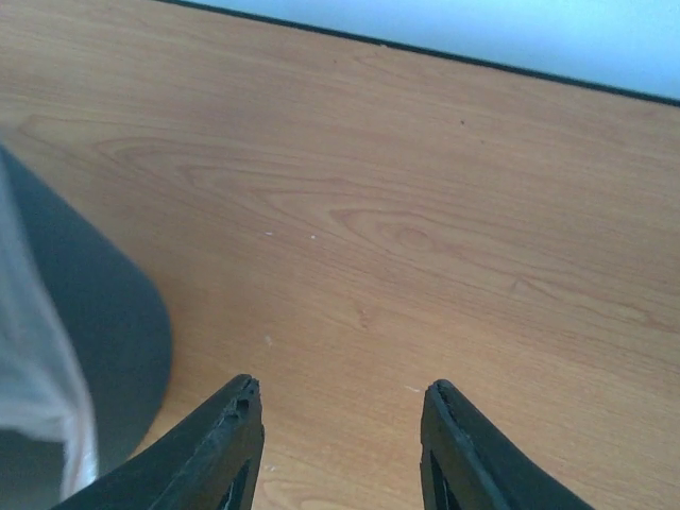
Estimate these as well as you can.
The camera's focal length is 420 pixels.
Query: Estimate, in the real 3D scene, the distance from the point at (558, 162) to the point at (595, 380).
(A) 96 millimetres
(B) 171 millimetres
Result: B
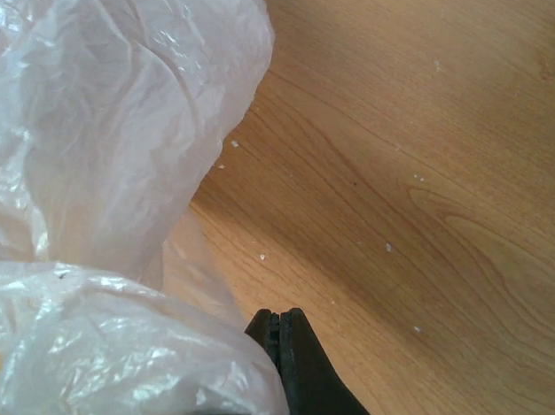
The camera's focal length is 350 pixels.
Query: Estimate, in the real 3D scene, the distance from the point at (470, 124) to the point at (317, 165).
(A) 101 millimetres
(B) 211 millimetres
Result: A
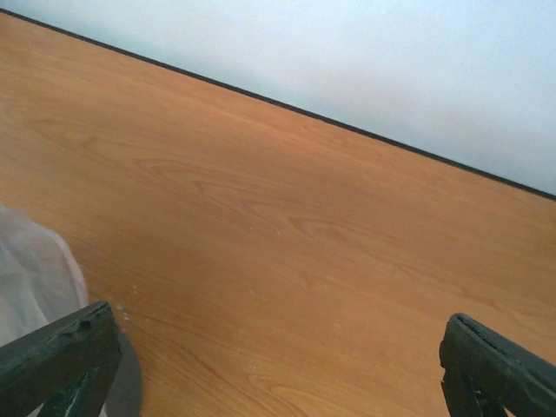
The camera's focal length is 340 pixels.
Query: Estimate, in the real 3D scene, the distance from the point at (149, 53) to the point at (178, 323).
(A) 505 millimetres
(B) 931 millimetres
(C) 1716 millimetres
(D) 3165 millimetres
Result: A
